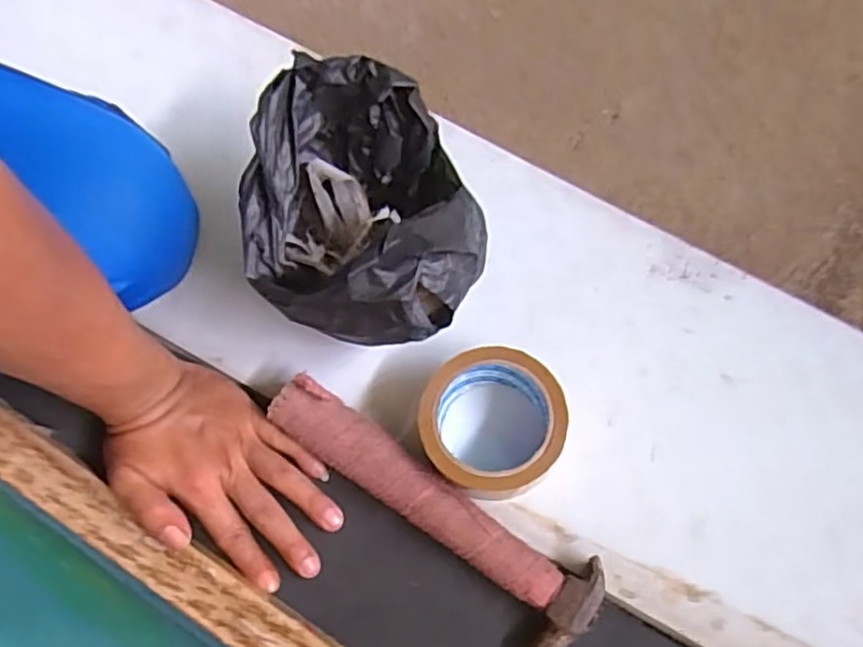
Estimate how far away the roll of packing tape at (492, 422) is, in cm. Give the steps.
Edge pixels: (492, 346), (492, 500)
Real size ≈ 11.0 cm
Size in pixels = 500 − 346 = 154 px
Focal length ≈ 670 px
Depth = focal length × real size / size in pixels = 670 × 11.0 / 154 = 47.9 cm
